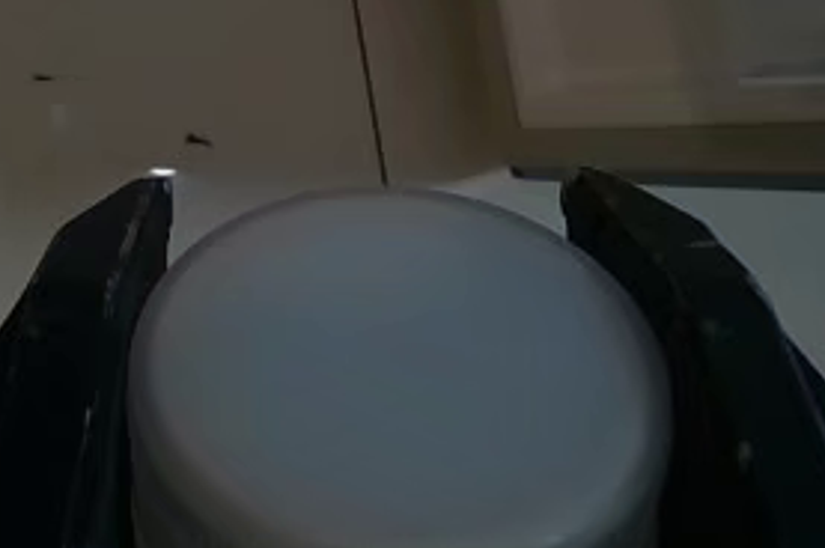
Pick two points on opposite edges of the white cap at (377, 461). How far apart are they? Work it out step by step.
Physical size ~ 3.2 cm
Edge pixels: (135, 461), (665, 461)
Size in the image = 665 - 135 = 530 px
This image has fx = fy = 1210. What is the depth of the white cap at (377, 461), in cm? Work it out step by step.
Depth = focal length * physical size / size in the image = 1210 * 3.2 / 530 = 7.3 cm
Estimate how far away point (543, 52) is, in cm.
69.2
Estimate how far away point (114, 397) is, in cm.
7.6
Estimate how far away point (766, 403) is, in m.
0.071
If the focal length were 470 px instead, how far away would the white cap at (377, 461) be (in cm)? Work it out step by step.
Depth = focal length * physical size / size in the image = 470 * 3.2 / 530 = 2.8 cm
